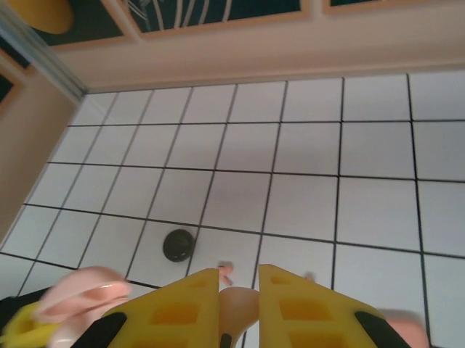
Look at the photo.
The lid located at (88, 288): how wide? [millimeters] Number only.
21

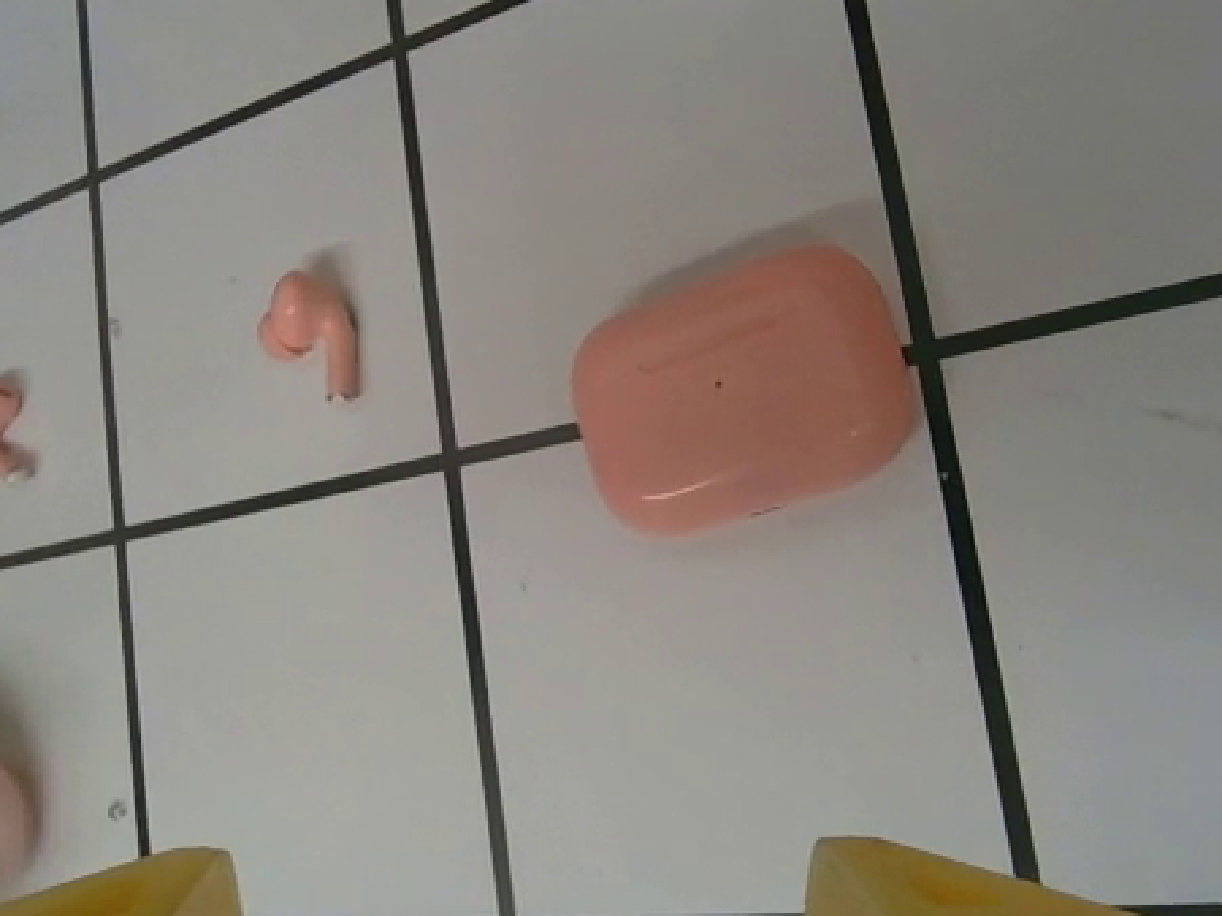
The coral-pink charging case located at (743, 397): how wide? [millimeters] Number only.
58

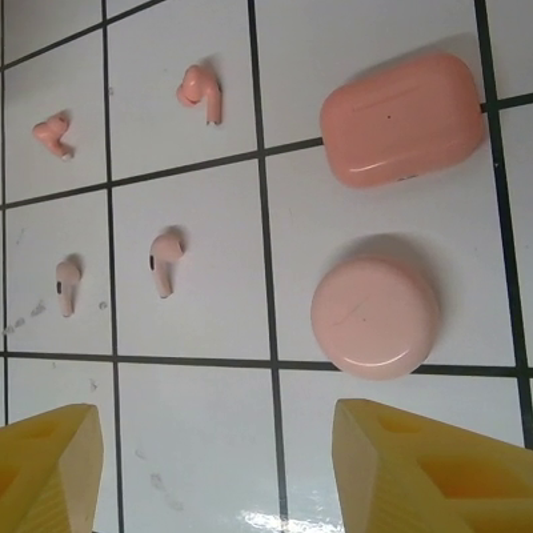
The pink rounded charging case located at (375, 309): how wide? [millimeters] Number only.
48

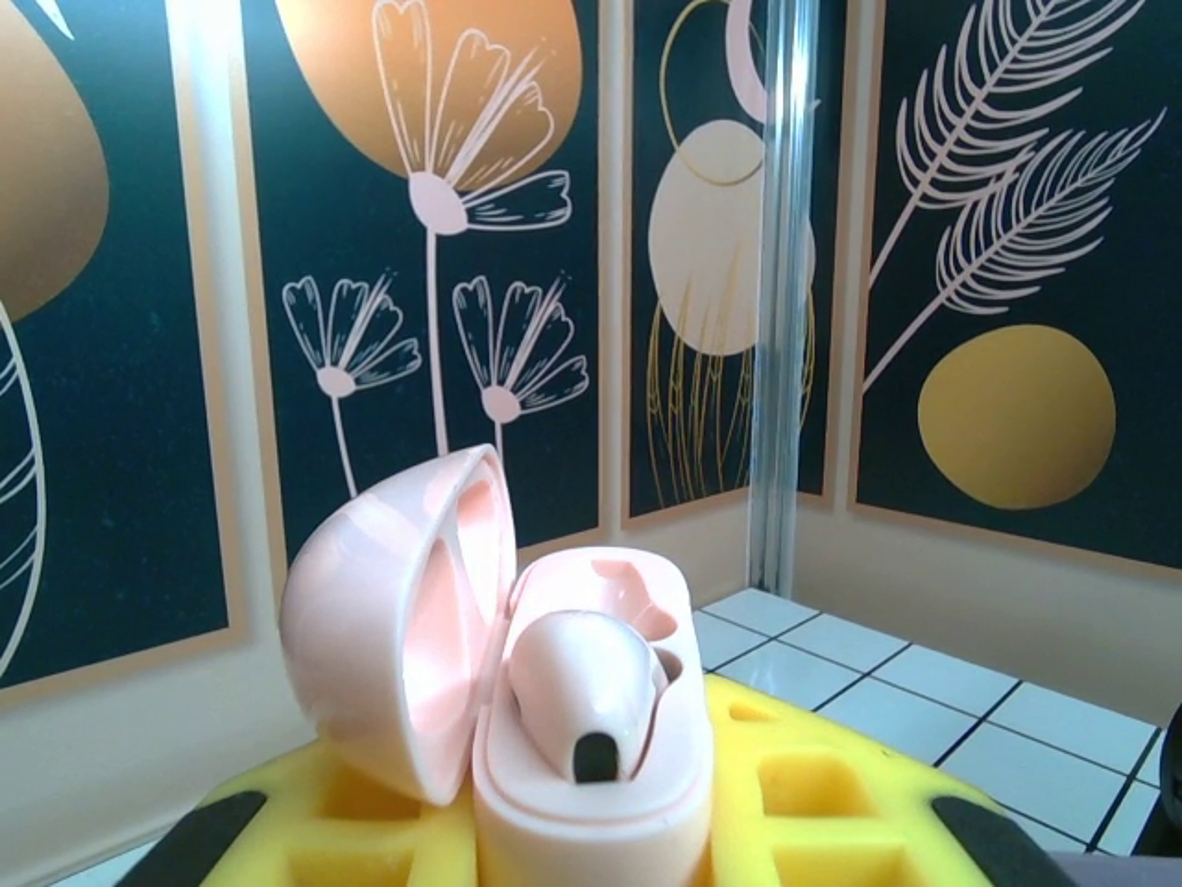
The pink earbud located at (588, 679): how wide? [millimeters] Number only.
15

